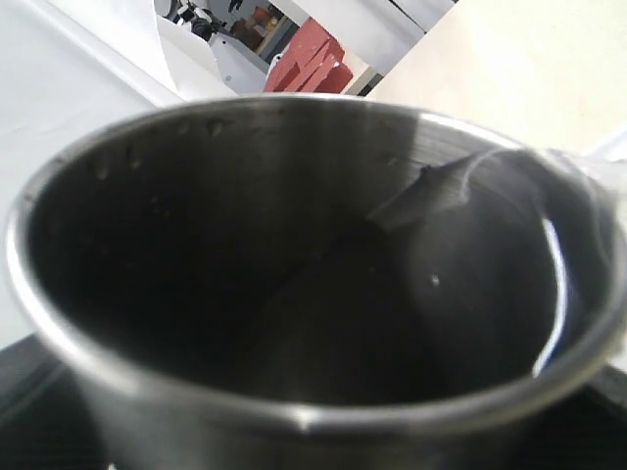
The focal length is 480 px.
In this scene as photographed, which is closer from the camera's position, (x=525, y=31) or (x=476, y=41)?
(x=525, y=31)

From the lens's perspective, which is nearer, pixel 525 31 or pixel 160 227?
pixel 160 227

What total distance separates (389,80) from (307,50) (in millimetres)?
648

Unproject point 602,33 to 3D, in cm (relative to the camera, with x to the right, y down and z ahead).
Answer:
(25.3, -15.6, 42.2)

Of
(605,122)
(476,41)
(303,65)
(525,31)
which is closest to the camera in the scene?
(605,122)

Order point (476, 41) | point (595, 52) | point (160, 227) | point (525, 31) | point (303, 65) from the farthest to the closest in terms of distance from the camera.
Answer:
point (303, 65)
point (476, 41)
point (525, 31)
point (595, 52)
point (160, 227)

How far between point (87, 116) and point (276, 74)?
1.127 meters

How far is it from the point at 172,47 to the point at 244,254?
2.167 ft

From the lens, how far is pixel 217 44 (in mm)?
2928

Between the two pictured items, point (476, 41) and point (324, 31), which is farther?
point (324, 31)

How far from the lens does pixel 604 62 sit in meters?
0.401

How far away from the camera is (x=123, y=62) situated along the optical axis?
671 mm

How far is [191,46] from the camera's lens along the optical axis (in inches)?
29.74

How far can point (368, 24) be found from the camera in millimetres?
888

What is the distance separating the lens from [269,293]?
15.0 cm

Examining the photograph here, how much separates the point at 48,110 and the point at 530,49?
1.762 feet

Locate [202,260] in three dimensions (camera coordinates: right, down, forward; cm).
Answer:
(-3.1, 1.3, 13.5)

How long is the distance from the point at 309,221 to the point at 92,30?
2.089 ft

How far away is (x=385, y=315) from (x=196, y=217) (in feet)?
0.201

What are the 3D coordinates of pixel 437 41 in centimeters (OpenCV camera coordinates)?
(19.0, -26.0, 73.5)

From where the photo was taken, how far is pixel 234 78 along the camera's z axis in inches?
119.40

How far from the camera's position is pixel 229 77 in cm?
303.0

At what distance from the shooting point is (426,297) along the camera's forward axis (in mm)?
135
